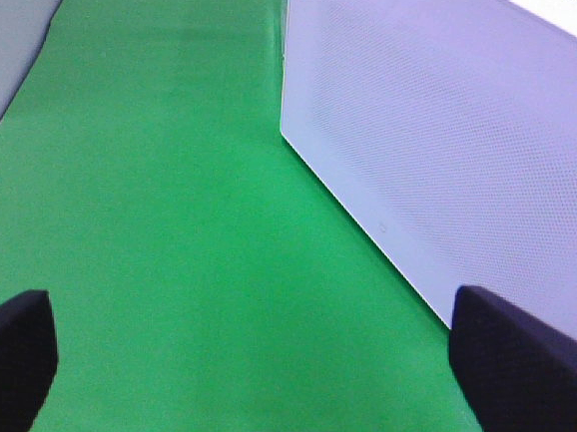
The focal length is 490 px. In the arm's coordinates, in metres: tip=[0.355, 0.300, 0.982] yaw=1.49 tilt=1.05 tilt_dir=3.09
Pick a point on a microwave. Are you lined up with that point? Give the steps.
Microwave: pixel (436, 148)
Going straight down, the gripper lands: below the image
Gap right in the image ≈ 0.114 m
Gap up in the image ≈ 0.176 m
Image right, in the arm's axes = (cos(yaw), sin(yaw)) = (cos(1.49), sin(1.49)) = (0.081, 0.997)
Image up, in the arm's axes = (-sin(yaw), cos(yaw)) = (-0.997, 0.081)
Move = gap right × image right + gap up × image up = 0.114 × (0.081, 0.997) + 0.176 × (-0.997, 0.081) = (-0.166, 0.128) m
Goal = tip + move = (0.355, 0.300) + (-0.166, 0.128) = (0.189, 0.428) m
Distance to move = √((-0.166)² + 0.128²) = 0.210 m
Lined up (within 0.02 m)? 0.210 ≥ 0.02, so no
